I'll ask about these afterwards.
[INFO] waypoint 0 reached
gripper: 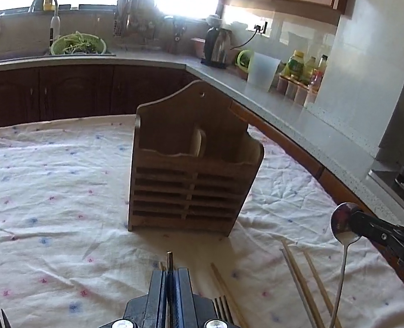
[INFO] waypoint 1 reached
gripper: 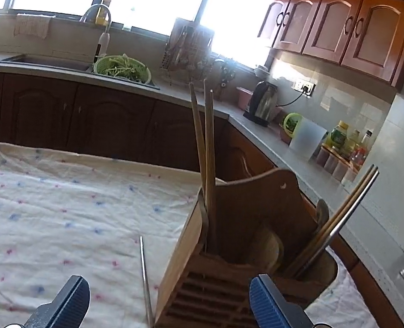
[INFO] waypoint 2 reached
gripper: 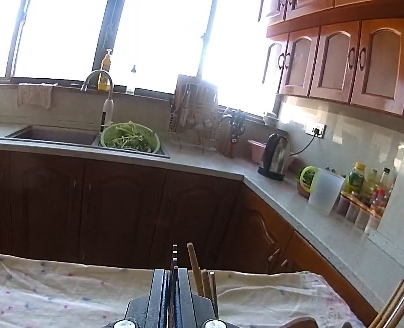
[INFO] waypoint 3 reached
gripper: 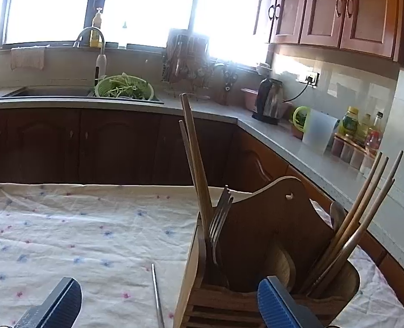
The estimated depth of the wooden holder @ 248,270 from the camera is 232mm.
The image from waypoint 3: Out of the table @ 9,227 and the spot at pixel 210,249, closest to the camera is the spot at pixel 210,249.
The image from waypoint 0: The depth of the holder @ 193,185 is 304mm.
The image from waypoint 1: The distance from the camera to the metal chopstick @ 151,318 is 239mm.
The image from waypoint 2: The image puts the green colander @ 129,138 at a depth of 1313mm.
